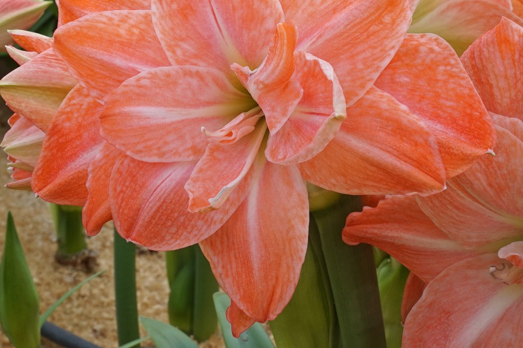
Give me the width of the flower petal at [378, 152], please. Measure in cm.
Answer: 5.5 cm
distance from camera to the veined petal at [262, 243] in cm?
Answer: 46.6 cm
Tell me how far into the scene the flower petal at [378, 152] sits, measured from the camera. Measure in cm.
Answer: 45.2 cm
